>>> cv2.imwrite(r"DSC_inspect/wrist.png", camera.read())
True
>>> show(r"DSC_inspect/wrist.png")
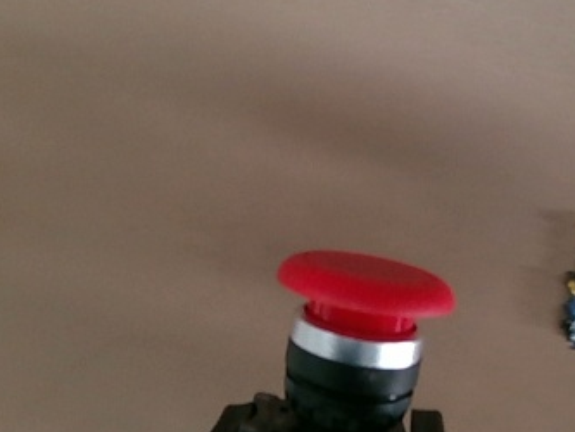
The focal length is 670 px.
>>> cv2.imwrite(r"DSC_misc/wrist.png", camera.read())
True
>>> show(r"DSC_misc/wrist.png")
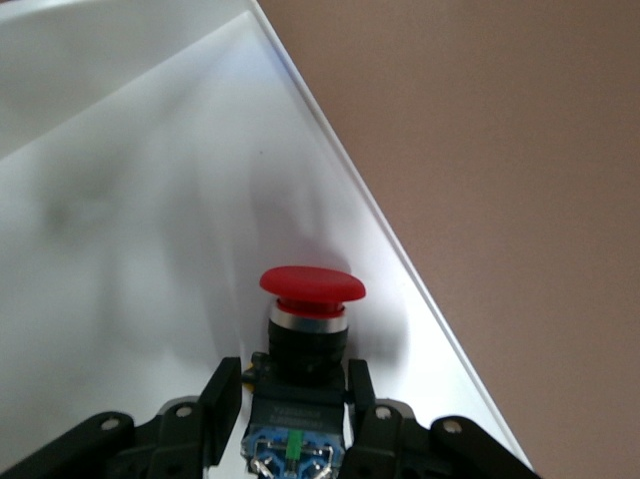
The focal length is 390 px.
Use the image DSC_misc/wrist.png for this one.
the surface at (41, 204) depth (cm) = 16.4
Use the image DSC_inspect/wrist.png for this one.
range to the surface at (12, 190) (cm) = 45.0
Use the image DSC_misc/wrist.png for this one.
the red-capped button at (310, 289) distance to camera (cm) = 14.1
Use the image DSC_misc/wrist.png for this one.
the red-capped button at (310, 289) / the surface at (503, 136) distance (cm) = 12.9
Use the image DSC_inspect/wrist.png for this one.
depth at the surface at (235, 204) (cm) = 43.1
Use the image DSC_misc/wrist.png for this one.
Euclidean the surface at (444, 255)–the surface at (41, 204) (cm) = 18.6
